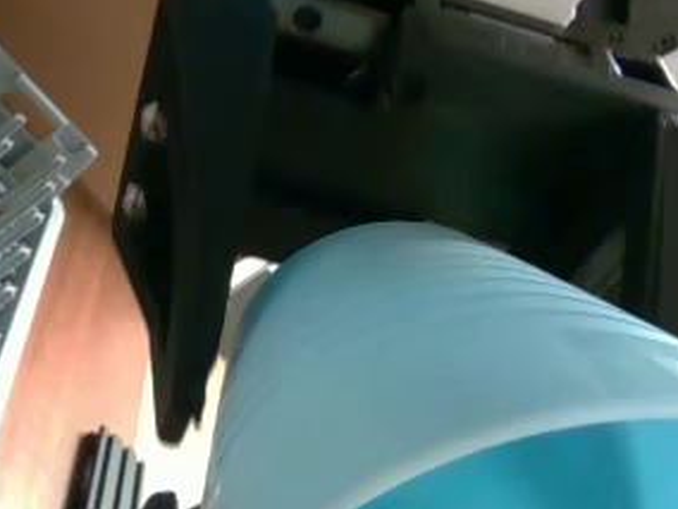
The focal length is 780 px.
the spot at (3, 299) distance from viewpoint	22.4 inches.
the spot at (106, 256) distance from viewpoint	34.0 inches.
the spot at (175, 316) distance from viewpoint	4.6 inches.
